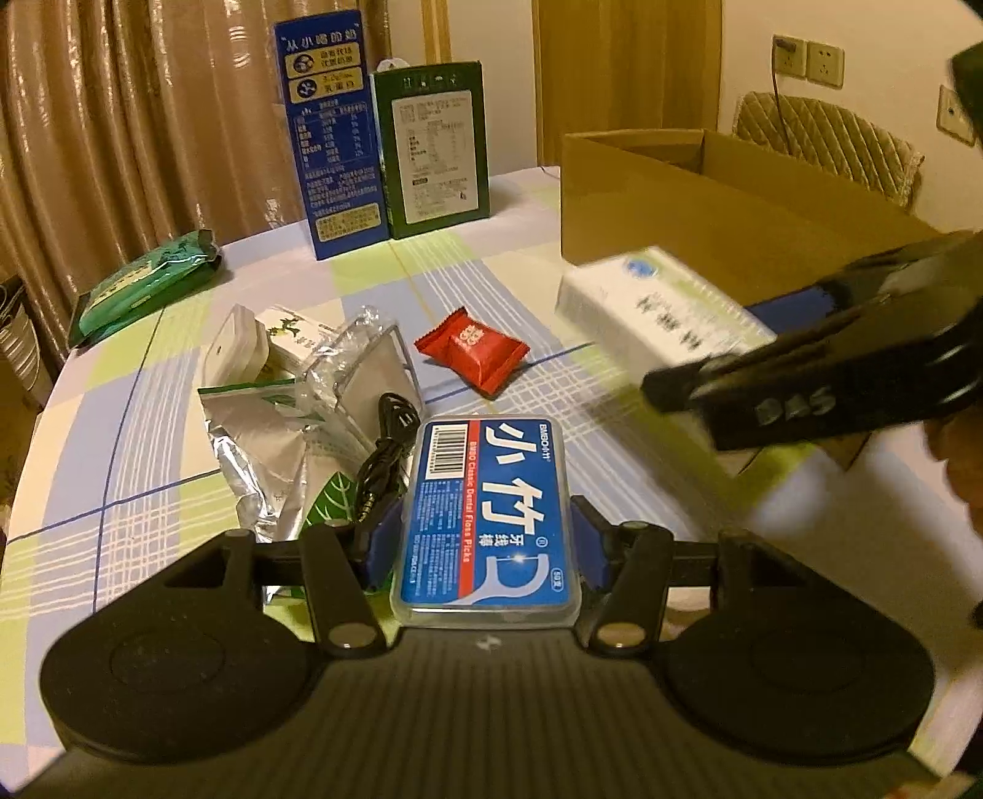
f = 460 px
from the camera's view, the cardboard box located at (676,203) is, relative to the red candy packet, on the right.
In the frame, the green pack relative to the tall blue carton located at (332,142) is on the left.
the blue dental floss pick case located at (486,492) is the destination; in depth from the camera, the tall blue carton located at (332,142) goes closer
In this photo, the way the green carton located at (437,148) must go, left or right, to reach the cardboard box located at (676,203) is right.
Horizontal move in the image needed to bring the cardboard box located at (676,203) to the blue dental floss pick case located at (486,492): left.
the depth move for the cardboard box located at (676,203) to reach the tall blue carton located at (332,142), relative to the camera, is farther
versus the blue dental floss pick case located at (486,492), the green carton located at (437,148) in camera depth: farther
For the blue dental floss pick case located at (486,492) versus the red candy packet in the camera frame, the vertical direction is down.
